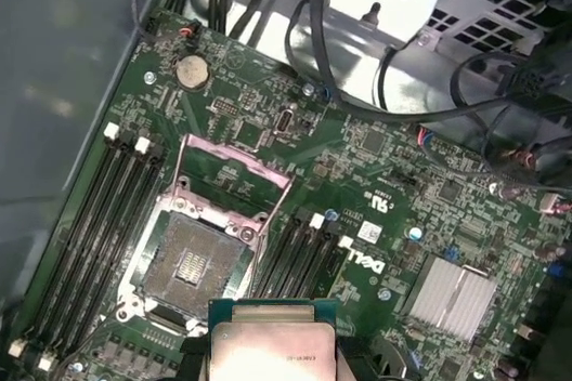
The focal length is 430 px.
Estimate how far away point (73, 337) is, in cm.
27.8
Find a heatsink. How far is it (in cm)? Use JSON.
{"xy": [452, 298], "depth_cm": 26.9}
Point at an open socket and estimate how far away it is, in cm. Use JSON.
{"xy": [192, 263], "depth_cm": 27.4}
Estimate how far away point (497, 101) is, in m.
0.25
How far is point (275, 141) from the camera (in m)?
0.28
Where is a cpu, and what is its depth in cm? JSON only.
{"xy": [271, 370], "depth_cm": 14.2}
